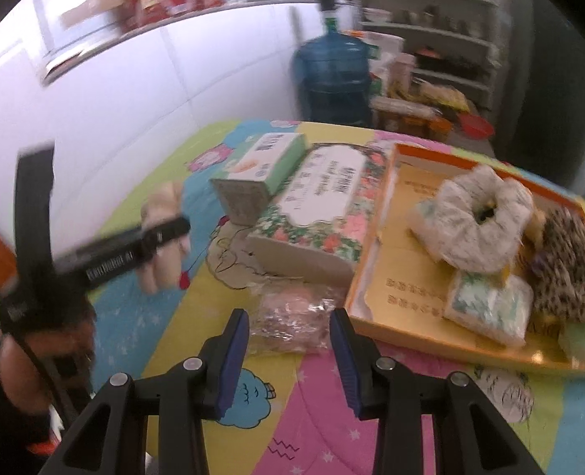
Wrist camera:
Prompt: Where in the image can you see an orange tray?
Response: 482,352

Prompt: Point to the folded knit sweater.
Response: Not in view.

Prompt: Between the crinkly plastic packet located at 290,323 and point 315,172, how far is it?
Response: Approx. 12.9 centimetres.

